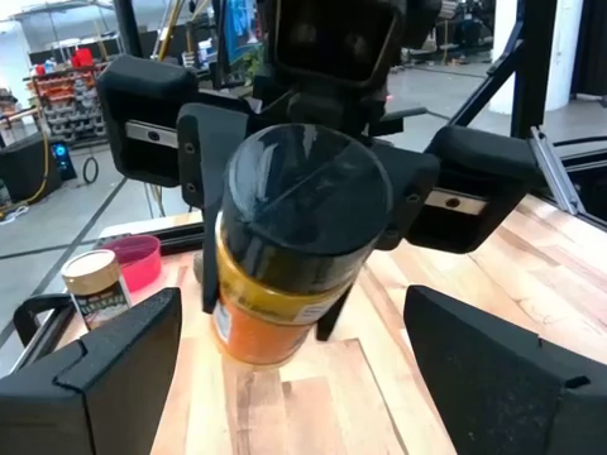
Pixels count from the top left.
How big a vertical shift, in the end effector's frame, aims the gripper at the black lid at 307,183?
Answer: In the eye-in-hand camera, the up/down gap between the gripper's aim and the black lid at 307,183 is 1.2 inches up.
